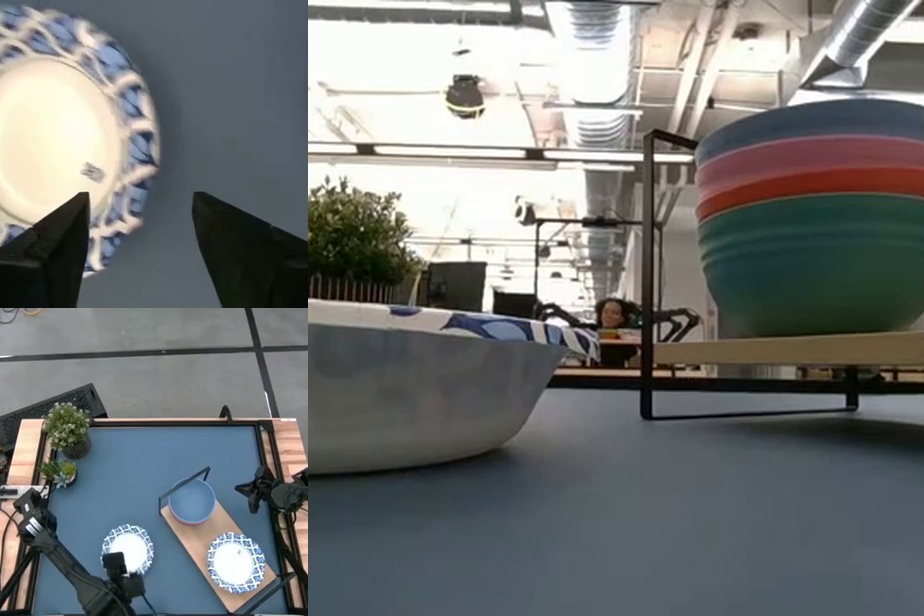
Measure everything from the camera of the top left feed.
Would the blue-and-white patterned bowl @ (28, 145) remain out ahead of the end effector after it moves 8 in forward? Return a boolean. false
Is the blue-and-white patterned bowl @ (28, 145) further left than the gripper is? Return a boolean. true
